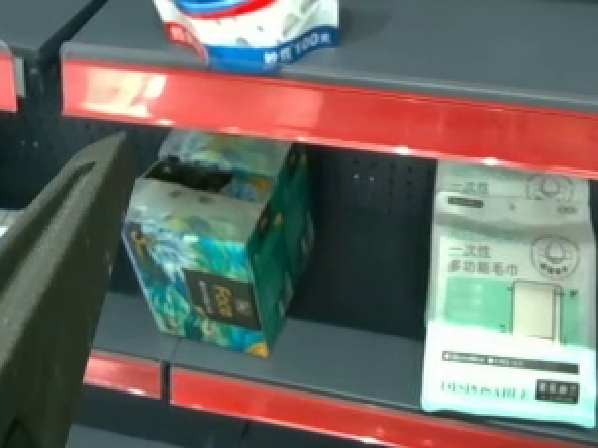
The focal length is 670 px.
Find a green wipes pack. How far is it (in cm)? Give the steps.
Location: (512, 275)
Edges: (428, 289), (594, 300)
Size in pixels = sqrt((594 - 428)**2 + (300 - 289)**2) = 166 px
Real size ~ 16.3 cm
Distance from the camera = focal length * real size / size in pixels = 670 * 16.3 / 166 = 65.8 cm
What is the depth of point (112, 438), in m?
0.93
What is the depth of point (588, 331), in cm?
64.7
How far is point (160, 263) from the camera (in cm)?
61.0
